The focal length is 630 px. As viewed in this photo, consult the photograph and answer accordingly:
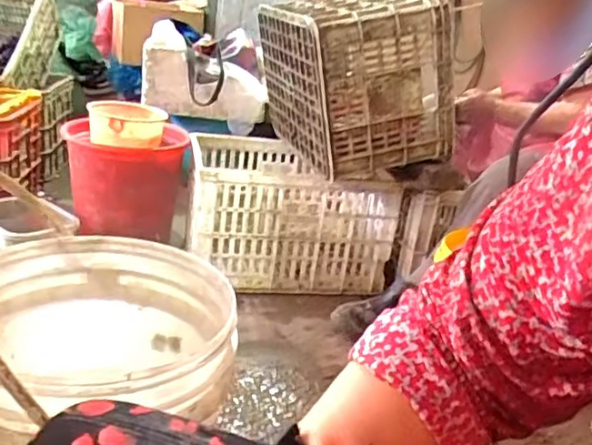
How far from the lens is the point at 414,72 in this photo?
1.303 metres

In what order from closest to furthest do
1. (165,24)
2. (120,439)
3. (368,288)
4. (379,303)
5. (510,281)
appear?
(510,281), (120,439), (379,303), (368,288), (165,24)

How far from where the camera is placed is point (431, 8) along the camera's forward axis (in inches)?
48.81

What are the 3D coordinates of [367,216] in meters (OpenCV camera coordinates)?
(0.177, -0.016, 1.544)

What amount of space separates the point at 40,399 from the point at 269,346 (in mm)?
843

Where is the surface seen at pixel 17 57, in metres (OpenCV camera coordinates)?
(-0.918, -0.543, 2.059)

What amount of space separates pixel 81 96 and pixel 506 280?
8.473 feet

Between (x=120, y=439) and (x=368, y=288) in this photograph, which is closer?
(x=120, y=439)

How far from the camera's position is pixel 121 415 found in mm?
448

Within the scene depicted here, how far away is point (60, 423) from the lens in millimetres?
451

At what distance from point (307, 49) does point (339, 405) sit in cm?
105.2

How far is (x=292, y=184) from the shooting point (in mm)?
1494

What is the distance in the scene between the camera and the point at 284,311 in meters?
1.492

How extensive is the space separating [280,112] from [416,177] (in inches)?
17.65

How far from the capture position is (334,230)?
1.571 m

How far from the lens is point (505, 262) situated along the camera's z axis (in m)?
0.298

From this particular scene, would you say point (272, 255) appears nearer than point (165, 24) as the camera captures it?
Yes

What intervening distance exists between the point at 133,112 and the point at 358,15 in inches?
26.66

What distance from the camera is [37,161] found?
6.735 ft

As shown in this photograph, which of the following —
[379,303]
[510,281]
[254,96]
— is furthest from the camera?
[254,96]

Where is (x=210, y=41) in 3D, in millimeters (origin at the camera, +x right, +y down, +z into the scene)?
(-274, -580, 2003)

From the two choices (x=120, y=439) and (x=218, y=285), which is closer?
(x=120, y=439)

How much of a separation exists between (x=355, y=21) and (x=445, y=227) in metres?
0.552
